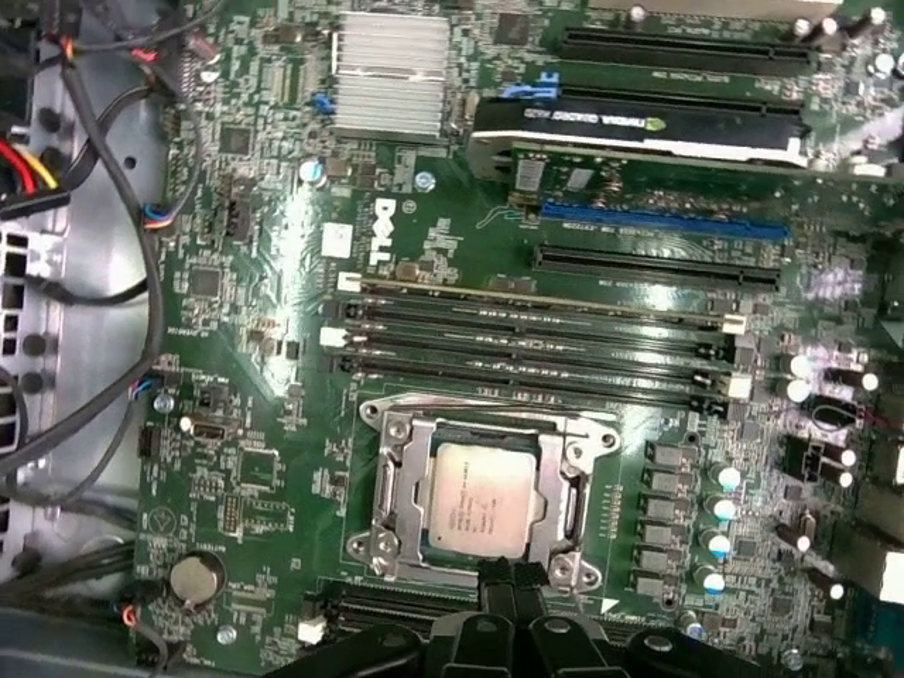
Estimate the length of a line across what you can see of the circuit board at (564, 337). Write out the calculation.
True size ≈ 28.4 cm
Edge pixels: (169, 336), (892, 338)
Size in the image = √((892 - 169)² + (338 - 336)²) = 723 px
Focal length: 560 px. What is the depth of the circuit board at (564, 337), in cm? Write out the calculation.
Depth = focal length × true size / size in the image = 560 × 28.4 / 723 = 22.0 cm
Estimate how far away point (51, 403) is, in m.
0.252
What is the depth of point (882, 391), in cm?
20.8
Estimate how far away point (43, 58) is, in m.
0.236
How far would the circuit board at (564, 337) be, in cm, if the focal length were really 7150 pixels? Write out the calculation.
Depth = focal length × true size / size in the image = 7150 × 28.4 / 723 = 280.9 cm
